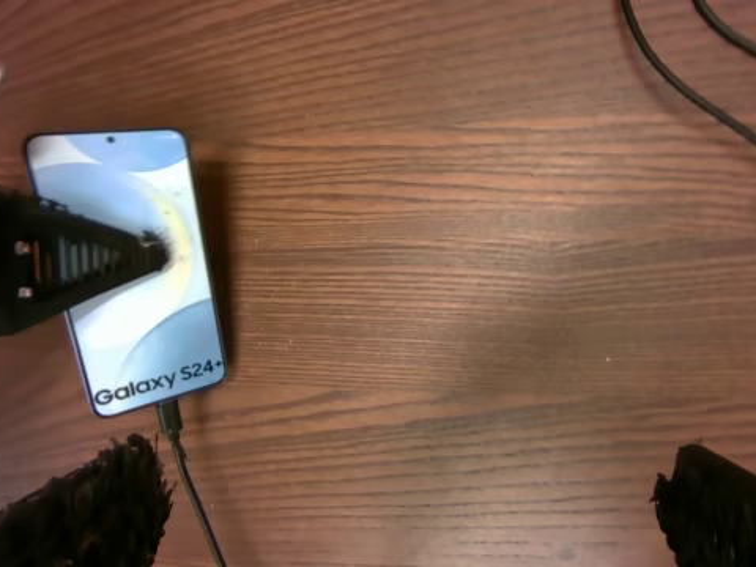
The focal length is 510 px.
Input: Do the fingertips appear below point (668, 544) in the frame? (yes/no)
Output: no
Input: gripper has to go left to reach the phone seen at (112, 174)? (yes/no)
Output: yes
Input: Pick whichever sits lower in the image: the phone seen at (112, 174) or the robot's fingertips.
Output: the robot's fingertips
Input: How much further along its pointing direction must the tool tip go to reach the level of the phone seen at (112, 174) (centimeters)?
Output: 19.8
